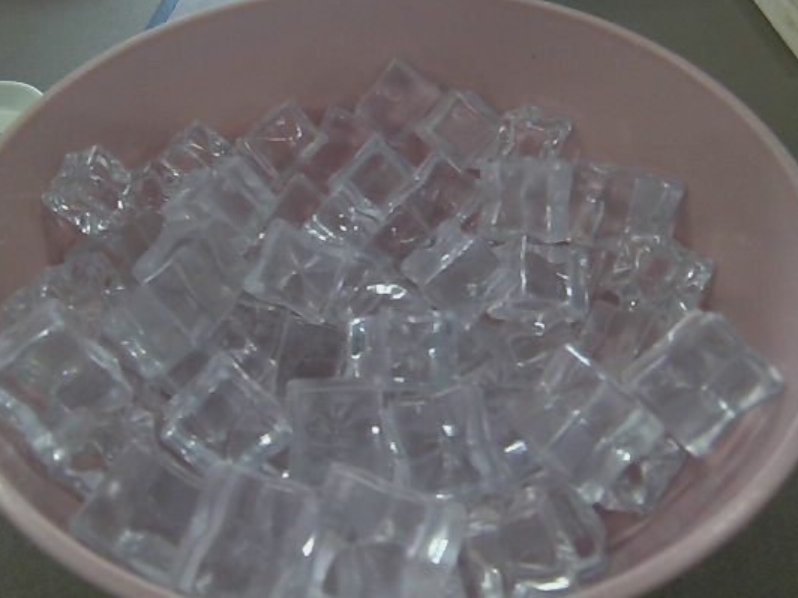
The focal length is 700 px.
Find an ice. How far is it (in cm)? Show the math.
Location: (701, 376)
Endpoints: (660, 417), (744, 342)
Apparent size = sqrt((744 - 660)**2 + (417 - 342)**2) = 113 px
Physical size ~ 2.4 cm
Distance = focal length * physical size / apparent size = 700 * 2.4 / 113 = 14.9 cm
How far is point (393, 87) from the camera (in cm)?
24.6
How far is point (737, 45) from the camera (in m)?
0.376
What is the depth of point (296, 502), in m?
0.130
